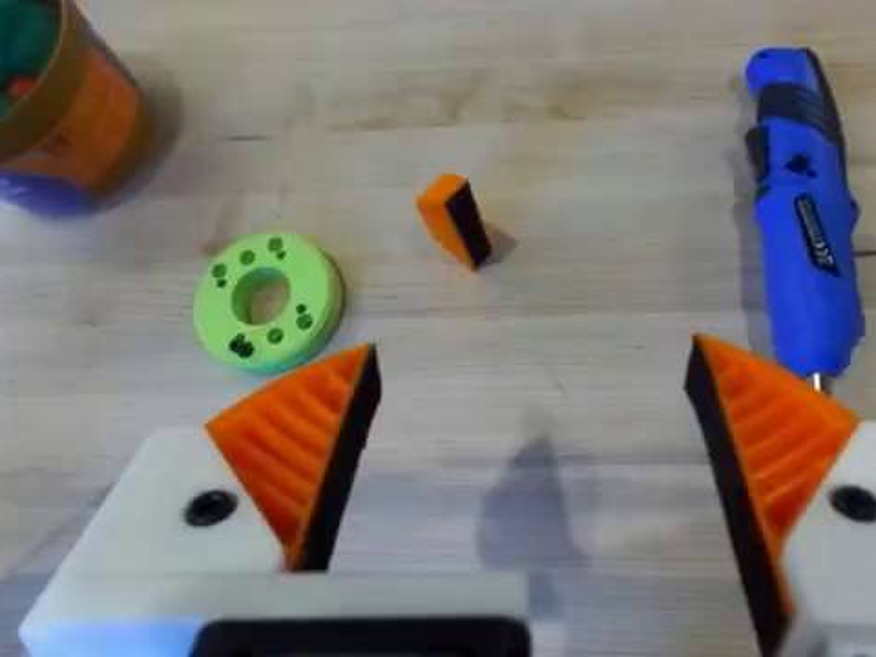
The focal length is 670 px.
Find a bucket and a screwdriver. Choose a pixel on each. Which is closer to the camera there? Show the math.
Bucket: at (53, 156), depth ≈ 40.9 cm
Screwdriver: at (803, 203), depth ≈ 36.5 cm
Depths: 36.5 < 40.9
Closer to the camera: screwdriver
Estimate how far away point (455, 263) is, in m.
0.423
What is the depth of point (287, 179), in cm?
45.6
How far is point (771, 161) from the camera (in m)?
0.386
